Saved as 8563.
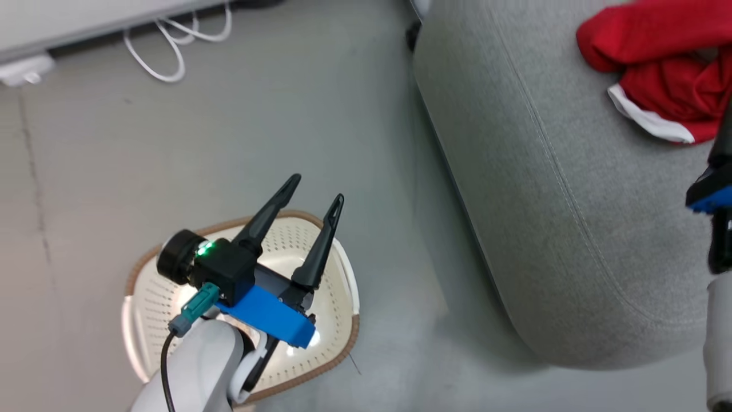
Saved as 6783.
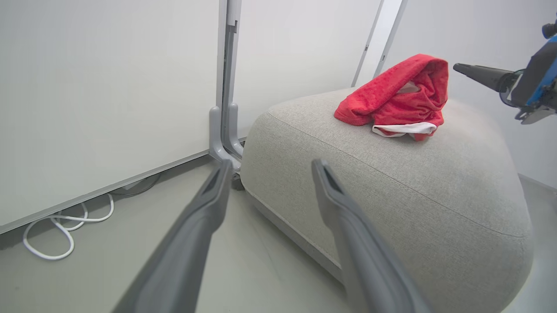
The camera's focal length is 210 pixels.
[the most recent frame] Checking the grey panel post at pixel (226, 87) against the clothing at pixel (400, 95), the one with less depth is the clothing.
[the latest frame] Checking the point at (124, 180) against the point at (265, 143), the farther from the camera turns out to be the point at (124, 180).
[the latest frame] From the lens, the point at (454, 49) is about 1.07 m away.
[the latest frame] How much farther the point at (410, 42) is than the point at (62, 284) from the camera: 0.80 m.
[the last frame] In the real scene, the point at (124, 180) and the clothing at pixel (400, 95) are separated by 0.71 m, point to point.
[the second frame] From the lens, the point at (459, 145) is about 0.43 m away.
